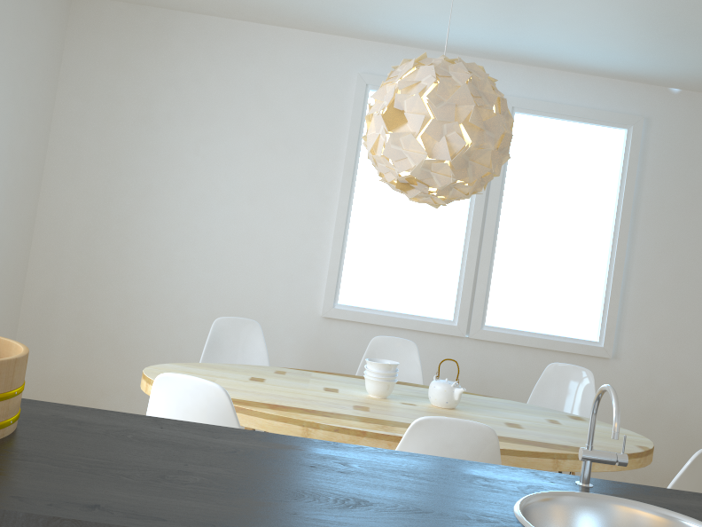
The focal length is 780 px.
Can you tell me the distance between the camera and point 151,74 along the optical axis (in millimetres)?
5023

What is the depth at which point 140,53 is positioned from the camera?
5.02 meters

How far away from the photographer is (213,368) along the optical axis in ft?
11.8

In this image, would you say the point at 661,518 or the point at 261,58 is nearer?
the point at 661,518

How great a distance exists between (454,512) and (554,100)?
4160mm

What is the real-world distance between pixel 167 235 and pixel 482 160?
259 centimetres

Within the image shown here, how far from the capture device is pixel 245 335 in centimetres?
426

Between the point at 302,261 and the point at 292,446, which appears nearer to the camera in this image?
the point at 292,446

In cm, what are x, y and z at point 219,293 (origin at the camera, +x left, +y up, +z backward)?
(84, -19, -505)

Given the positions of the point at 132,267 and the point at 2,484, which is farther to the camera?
the point at 132,267

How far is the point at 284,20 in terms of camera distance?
16.0 ft

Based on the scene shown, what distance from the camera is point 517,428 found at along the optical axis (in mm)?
3234

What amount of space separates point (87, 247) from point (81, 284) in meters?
0.23

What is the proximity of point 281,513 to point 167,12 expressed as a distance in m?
4.44

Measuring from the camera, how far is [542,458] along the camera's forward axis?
2867 mm

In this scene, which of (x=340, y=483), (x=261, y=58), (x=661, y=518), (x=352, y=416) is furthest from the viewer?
(x=261, y=58)

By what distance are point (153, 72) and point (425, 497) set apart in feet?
13.9

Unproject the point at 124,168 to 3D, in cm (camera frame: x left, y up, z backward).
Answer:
(144, 61, -503)

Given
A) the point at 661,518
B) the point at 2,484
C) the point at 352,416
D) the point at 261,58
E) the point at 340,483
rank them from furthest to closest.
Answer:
the point at 261,58
the point at 352,416
the point at 661,518
the point at 340,483
the point at 2,484

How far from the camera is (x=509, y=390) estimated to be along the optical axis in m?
5.07

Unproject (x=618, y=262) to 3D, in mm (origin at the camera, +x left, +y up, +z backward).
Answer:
(-1722, 8, -5005)

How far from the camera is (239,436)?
161 centimetres

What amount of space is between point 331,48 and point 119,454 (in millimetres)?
4043
